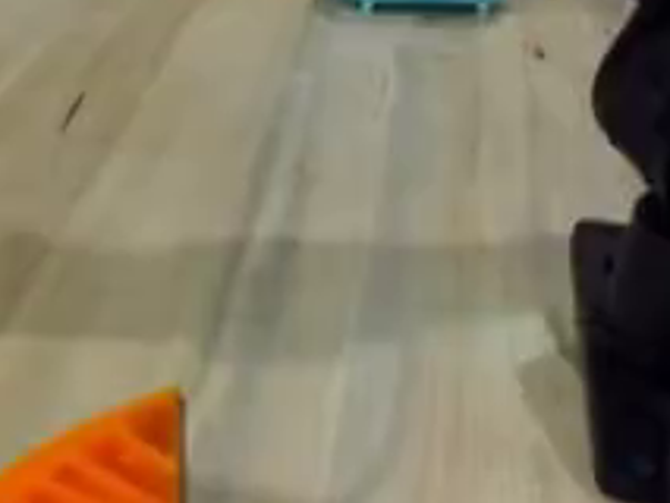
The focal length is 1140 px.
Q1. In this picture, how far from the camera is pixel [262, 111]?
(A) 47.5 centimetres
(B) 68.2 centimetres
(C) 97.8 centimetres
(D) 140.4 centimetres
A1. B

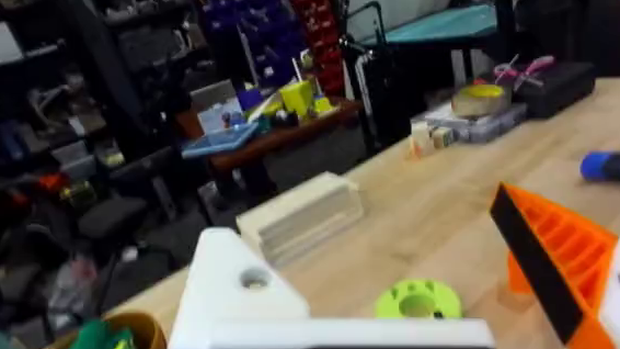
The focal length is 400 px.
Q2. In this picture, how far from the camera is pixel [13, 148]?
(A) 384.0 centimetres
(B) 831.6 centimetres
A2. A

